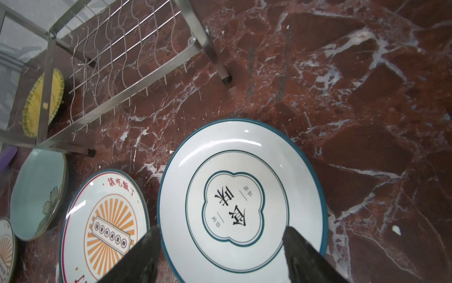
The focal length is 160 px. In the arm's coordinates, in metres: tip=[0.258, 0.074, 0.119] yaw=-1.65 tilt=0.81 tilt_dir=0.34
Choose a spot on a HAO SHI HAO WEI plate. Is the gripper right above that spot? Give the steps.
HAO SHI HAO WEI plate: at (240, 187)
Going straight down, the gripper lands at: (253, 210)
Offset right in the image ~ -0.014 m
Offset up in the image ~ 0.025 m
Image right, in the arm's axes = (cos(yaw), sin(yaw)) = (cos(-1.65), sin(-1.65)) = (-0.079, -0.997)
Image up, in the arm's axes = (-sin(yaw), cos(yaw)) = (0.997, -0.079)
Move = offset right * image right + offset up * image up = -0.014 * (-0.079, -0.997) + 0.025 * (0.997, -0.079) = (0.026, 0.012) m
New position = tip + move = (0.258, 0.074) + (0.026, 0.012) = (0.284, 0.086) m
Length of the move = sqrt(0.026**2 + 0.012**2) = 0.029 m
Lined up (within 0.02 m)? 0.029 >= 0.02, so no
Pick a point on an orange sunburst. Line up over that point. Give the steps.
Orange sunburst: at (112, 212)
Going straight down, the gripper lands at: (253, 210)
Offset right in the image ~ -0.241 m
Offset up in the image ~ -0.013 m
Image right, in the arm's axes = (cos(yaw), sin(yaw)) = (cos(-1.65), sin(-1.65)) = (-0.079, -0.997)
Image up, in the arm's axes = (-sin(yaw), cos(yaw)) = (0.997, -0.079)
Move = offset right * image right + offset up * image up = -0.241 * (-0.079, -0.997) + (-0.013) * (0.997, -0.079) = (0.006, 0.241) m
New position = tip + move = (0.258, 0.074) + (0.006, 0.241) = (0.264, 0.315) m
Length of the move = sqrt(0.006**2 + 0.241**2) = 0.241 m
Already lined up (within 0.02 m)? 0.241 >= 0.02, so no
